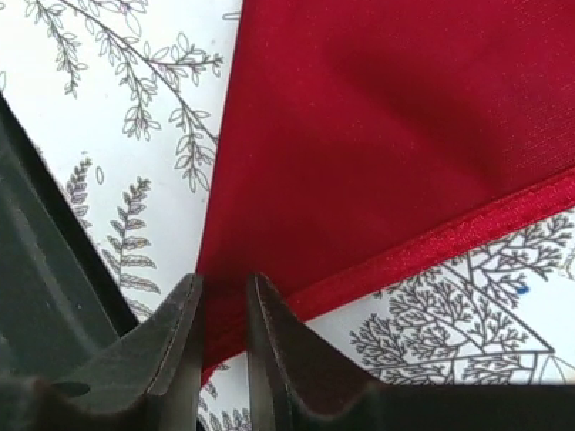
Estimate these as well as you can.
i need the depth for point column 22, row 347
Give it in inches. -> The camera is 7.4 in from point column 22, row 347.
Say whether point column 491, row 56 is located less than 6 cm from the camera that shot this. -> Nope
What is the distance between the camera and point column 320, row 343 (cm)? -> The depth is 9.8 cm.
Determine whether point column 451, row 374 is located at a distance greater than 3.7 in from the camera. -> Yep
